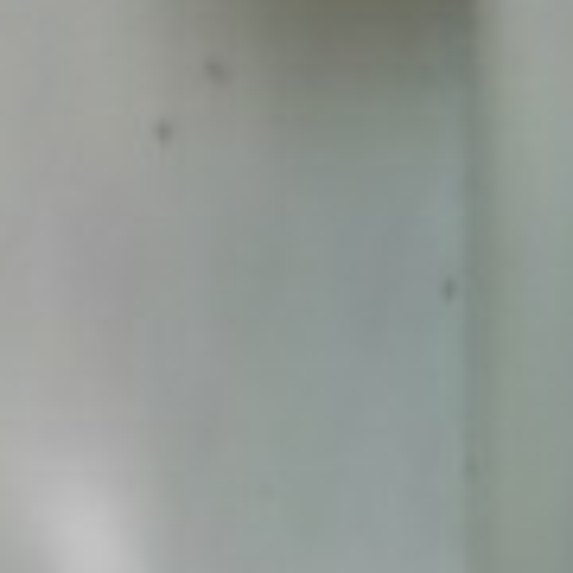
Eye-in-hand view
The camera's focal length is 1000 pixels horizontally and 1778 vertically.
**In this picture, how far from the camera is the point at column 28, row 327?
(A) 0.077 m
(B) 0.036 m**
A

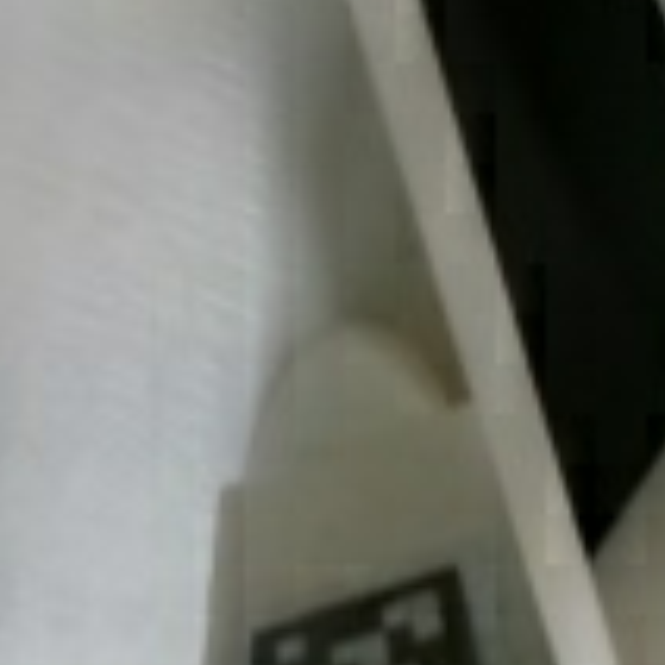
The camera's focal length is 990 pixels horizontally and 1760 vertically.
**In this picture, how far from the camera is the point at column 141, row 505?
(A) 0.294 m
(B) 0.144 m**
B

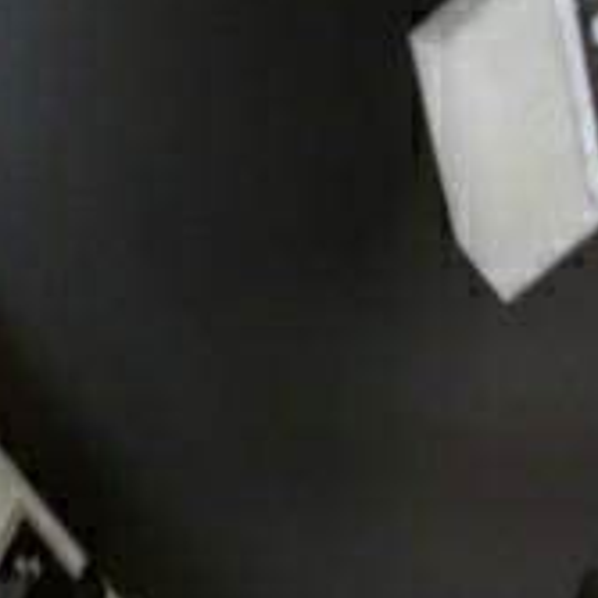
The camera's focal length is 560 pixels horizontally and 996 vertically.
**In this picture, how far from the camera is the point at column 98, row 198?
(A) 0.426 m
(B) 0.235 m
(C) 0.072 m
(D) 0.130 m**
D

